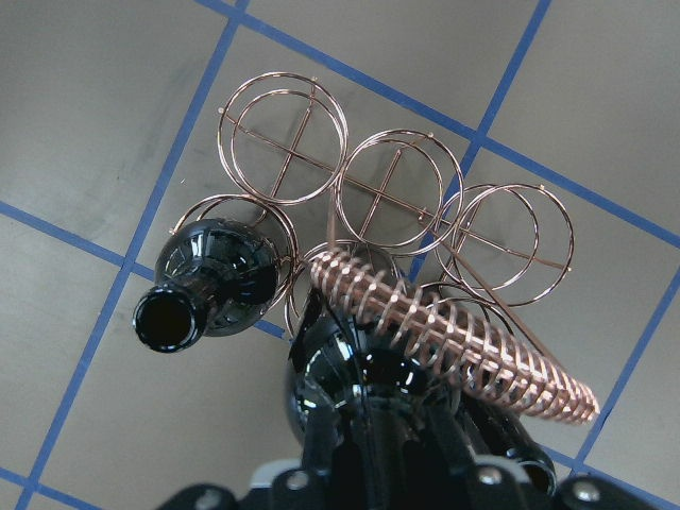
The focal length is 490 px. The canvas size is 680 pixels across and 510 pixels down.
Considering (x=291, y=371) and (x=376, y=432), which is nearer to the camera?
(x=376, y=432)

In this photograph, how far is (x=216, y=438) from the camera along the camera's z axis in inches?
18.48

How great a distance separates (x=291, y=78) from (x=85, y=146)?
0.19 m

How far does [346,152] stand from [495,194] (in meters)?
0.14

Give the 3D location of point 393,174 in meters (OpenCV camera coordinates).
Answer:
(0.042, -0.069, 0.440)

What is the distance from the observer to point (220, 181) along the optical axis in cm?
43.6

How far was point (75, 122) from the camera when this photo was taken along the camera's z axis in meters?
0.42

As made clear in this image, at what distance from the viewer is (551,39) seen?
0.43 meters

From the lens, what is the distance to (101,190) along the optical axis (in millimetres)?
434

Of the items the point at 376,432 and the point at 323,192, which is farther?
the point at 323,192

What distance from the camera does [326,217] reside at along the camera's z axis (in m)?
0.44

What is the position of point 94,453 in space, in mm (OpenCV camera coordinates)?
(-241, 192, 467)

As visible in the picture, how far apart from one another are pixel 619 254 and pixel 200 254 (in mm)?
385

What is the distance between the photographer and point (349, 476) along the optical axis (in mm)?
122

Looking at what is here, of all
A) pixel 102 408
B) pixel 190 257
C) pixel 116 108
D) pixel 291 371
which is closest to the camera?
pixel 291 371

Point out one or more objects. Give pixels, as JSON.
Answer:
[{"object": "twisted wire handle", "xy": [457, 341]}]

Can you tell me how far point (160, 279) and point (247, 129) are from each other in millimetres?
195

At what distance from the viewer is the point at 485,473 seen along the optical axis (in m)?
0.11
